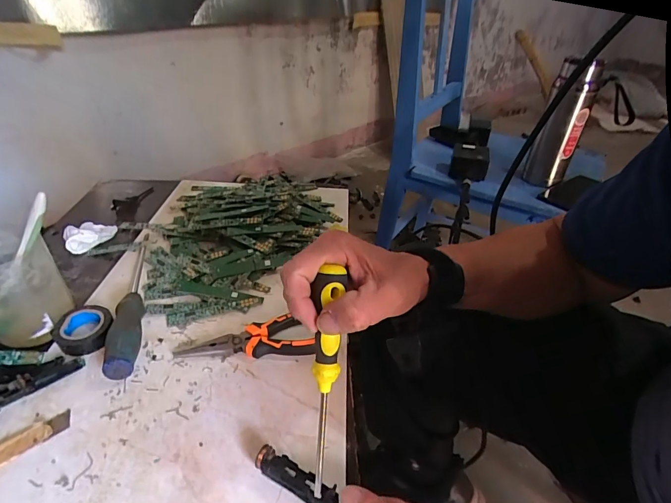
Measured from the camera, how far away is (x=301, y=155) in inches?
51.27

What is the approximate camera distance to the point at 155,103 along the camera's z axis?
1037 mm

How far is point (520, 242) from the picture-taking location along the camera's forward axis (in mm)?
367

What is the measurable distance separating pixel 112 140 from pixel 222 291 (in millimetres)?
869

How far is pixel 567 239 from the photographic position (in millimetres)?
371

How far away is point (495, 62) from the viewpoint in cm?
159.0

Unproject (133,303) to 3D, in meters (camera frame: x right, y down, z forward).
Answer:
(-0.214, 0.055, 0.405)

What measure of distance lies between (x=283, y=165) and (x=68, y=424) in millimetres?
1100

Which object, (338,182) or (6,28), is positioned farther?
(338,182)

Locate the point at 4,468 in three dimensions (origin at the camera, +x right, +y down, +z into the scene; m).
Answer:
(-0.249, 0.163, 0.288)

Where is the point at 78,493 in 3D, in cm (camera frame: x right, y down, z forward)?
(-18.7, 17.7, 27.9)

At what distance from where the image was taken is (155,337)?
15.70 inches

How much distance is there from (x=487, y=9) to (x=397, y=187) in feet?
3.304

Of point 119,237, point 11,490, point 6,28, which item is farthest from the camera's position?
point 6,28

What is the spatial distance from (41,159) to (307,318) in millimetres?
1098

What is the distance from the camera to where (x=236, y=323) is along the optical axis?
422 mm

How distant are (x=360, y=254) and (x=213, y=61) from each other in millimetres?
884

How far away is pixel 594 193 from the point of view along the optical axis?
1.149ft

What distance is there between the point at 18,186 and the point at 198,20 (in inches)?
25.25

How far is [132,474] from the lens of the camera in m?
0.291

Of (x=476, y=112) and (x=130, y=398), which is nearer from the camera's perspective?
(x=130, y=398)

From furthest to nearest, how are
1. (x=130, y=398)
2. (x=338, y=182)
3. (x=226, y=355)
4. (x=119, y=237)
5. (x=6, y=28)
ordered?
(x=338, y=182) > (x=6, y=28) > (x=119, y=237) > (x=226, y=355) > (x=130, y=398)

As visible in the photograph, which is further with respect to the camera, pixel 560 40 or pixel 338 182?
pixel 560 40
